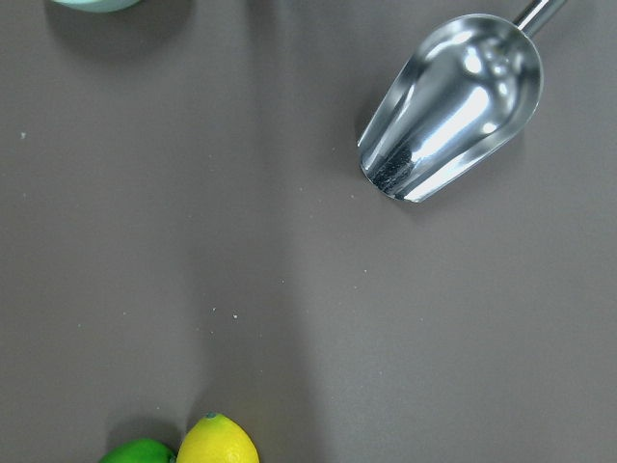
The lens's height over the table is three hundred seventy-eight millimetres.
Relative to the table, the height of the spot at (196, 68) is zero millimetres.
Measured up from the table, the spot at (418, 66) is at twenty-nine millimetres.
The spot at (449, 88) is twenty-five millimetres above the table.
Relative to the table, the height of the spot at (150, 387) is zero millimetres.
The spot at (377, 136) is eighteen millimetres above the table.
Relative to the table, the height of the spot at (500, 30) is thirty-five millimetres.
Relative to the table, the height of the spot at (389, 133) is twenty millimetres.
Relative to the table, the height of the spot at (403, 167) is seventeen millimetres.
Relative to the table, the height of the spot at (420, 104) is twenty-five millimetres.
